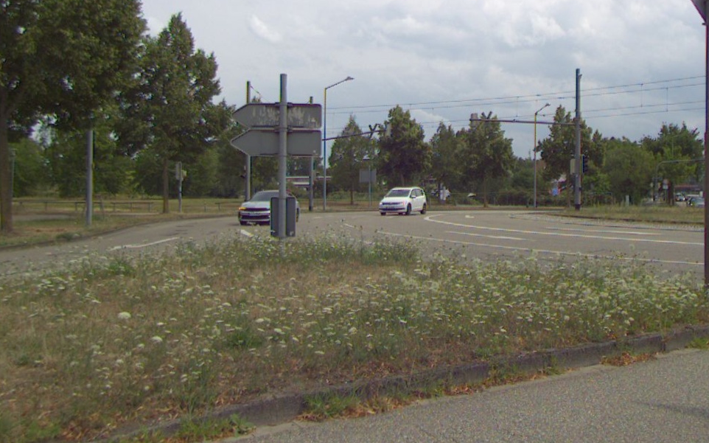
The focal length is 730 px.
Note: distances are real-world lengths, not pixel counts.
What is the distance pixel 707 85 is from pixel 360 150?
65059 millimetres

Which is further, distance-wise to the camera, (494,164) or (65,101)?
(494,164)

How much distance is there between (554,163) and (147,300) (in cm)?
7112

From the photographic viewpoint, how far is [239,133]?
1406 centimetres

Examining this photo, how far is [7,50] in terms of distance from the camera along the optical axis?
24722mm

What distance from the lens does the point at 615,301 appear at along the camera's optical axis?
7119 millimetres

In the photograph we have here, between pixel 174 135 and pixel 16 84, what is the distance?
73.9 ft

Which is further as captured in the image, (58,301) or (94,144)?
(94,144)

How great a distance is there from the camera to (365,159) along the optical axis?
73.1 m

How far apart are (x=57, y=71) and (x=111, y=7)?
2.49 metres

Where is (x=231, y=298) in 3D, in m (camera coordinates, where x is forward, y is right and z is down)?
(8.41, -1.40, 0.84)

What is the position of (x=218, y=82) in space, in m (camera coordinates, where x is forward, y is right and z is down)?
(44.21, -8.27, -8.13)

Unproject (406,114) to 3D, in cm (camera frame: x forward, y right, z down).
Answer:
(6879, 504, -985)

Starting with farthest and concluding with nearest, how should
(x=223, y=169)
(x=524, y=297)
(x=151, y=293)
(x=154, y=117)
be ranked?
(x=223, y=169) → (x=154, y=117) → (x=151, y=293) → (x=524, y=297)

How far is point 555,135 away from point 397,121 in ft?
61.8

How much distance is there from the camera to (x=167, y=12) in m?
42.7

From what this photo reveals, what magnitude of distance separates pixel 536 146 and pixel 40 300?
72523 millimetres

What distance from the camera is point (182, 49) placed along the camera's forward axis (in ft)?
138

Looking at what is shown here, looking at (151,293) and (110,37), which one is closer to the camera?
(151,293)

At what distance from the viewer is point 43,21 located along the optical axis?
2127cm

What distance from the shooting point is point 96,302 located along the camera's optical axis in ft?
27.5

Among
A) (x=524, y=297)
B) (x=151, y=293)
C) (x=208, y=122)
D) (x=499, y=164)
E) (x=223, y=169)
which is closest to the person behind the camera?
(x=524, y=297)

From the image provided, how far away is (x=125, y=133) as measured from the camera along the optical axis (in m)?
39.9
